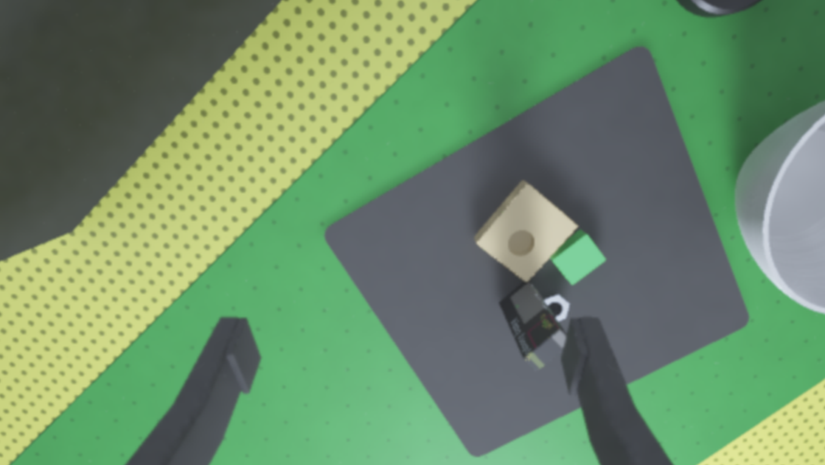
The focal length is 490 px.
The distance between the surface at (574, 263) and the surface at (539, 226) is 50 millimetres.
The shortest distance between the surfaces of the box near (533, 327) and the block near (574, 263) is 29 millimetres.
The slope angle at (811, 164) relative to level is 0°.
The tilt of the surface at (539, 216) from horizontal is 0°.
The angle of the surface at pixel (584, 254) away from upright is 90°.
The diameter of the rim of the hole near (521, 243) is 24 millimetres.
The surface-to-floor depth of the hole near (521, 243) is 12 millimetres.
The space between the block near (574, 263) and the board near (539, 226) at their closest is 5 millimetres.
